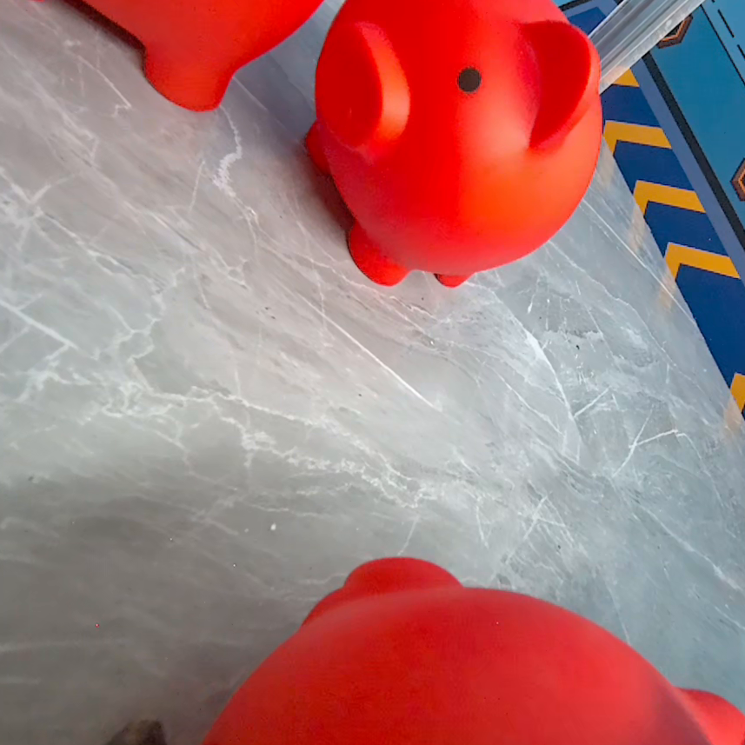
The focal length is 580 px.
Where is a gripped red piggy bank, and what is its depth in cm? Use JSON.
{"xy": [455, 132], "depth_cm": 17.9}
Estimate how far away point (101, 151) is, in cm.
15.5
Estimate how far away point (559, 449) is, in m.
0.274
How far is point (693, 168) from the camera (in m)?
0.673
